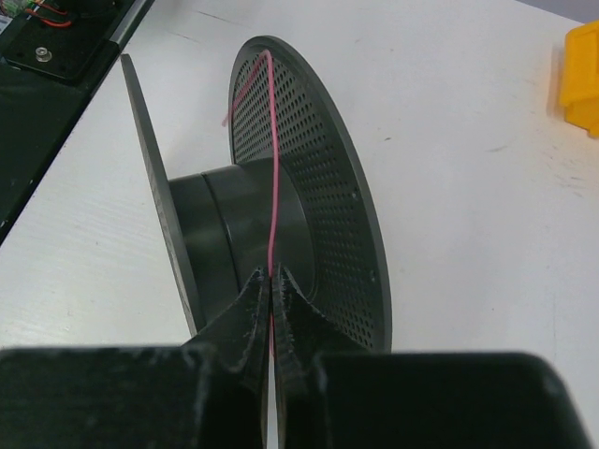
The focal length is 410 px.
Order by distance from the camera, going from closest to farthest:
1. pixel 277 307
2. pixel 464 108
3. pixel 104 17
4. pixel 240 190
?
pixel 277 307, pixel 240 190, pixel 104 17, pixel 464 108

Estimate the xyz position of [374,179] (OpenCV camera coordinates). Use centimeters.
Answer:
(6.9, -4.2, 38.1)

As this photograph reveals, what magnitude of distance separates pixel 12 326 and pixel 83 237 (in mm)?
78

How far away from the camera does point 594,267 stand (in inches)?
15.45

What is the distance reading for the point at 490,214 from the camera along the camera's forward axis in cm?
39.2

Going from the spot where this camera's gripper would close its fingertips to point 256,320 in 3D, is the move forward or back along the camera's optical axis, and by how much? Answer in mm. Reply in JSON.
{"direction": "back", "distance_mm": 56}

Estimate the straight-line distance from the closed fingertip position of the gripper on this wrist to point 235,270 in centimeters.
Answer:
2.9

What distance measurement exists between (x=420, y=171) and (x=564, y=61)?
0.28 meters

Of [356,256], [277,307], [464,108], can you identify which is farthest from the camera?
[464,108]

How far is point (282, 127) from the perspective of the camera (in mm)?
179

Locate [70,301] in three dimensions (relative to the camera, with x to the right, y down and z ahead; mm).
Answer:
(-166, 56, 281)

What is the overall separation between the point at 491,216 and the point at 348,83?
0.19 m

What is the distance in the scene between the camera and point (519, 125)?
45.0 cm

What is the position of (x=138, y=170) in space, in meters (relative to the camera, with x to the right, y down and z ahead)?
(-0.137, -0.046, 0.334)

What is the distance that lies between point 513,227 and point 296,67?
315 millimetres

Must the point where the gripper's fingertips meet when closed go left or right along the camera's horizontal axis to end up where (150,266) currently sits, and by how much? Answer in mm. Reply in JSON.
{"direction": "left", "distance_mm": 105}

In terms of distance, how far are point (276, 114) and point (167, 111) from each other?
0.722 feet

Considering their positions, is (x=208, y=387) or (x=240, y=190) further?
(x=240, y=190)

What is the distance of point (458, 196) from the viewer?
39.2 centimetres

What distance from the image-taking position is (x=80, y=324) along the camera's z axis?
0.28 m

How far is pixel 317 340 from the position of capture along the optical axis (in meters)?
0.08

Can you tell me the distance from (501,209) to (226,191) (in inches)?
12.34

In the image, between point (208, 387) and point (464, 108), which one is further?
point (464, 108)

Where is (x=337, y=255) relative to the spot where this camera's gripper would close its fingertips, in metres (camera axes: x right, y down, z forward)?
(0.025, -0.007, 0.012)

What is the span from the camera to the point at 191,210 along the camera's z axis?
171 mm

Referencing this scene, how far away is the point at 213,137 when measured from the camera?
0.36 meters

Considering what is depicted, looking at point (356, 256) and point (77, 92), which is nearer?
point (356, 256)
